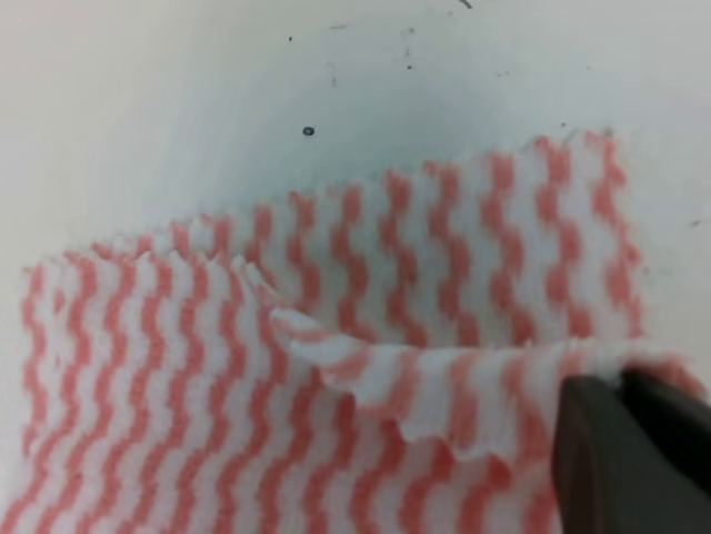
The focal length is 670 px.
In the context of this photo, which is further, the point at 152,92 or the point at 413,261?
the point at 152,92

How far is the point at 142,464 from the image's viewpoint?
18.6cm

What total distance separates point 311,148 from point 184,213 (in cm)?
4.8

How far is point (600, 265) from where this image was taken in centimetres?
17.7

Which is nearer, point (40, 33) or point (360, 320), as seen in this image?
point (360, 320)

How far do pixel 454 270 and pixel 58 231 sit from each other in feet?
0.474

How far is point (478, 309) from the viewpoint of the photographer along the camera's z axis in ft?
0.604

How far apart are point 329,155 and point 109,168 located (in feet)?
0.274

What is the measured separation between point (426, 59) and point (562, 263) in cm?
7.8

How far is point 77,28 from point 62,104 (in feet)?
0.102

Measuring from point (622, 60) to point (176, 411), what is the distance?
6.22 inches

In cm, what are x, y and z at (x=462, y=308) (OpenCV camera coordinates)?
(3.3, 0.6, 18.6)

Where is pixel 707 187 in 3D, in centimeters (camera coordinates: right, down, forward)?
(9.4, -2.6, 17.6)

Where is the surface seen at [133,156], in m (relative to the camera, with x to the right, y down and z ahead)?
(-0.074, -0.046, 0.239)

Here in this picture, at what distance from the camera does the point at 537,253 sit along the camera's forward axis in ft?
0.596

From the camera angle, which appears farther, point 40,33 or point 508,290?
point 40,33

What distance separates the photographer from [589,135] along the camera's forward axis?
0.187 m

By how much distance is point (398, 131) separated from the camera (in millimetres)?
208

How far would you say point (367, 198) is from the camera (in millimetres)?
201

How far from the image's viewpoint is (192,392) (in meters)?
0.187

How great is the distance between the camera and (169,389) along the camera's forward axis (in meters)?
0.189
